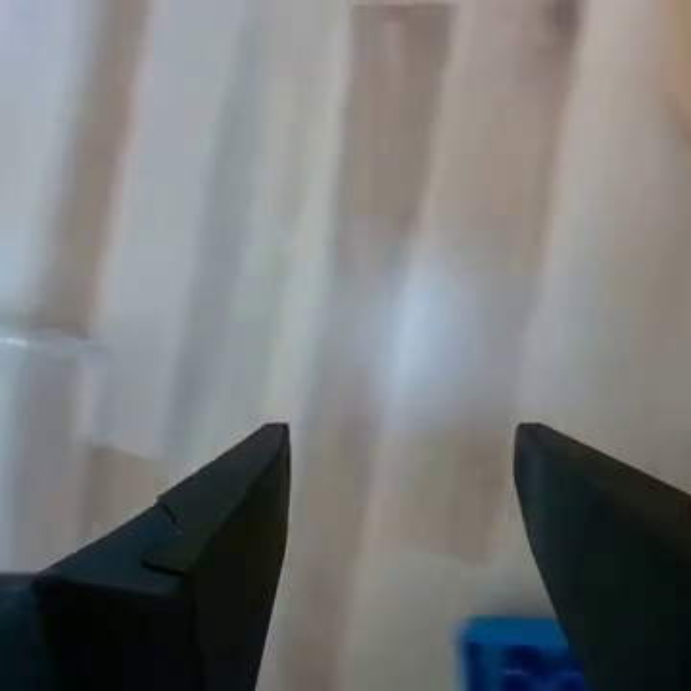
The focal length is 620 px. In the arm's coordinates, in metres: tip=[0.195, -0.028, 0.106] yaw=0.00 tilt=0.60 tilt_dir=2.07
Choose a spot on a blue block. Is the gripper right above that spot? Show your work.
Blue block: pixel (515, 653)
Spot straight below the gripper: (471, 460)
Offset right in the image ~ 0.012 m
Offset up in the image ~ -0.059 m
Image right, in the arm's axes = (cos(yaw), sin(yaw)) = (cos(0.00), sin(0.00)) = (1.000, 0.000)
Image up, in the arm's axes = (-sin(yaw), cos(yaw)) = (0.000, 1.000)
Move = offset right * image right + offset up * image up = 0.012 * (1.000, 0.000) + (-0.059) * (0.000, 1.000) = (0.012, -0.059) m
Target = tip + move = (0.195, -0.028) + (0.012, -0.059) = (0.207, -0.087) m
Length of the move = sqrt(0.012**2 + (-0.059)**2) = 0.060 m
Lined up (within 0.02 m)? 0.060 >= 0.02, so no
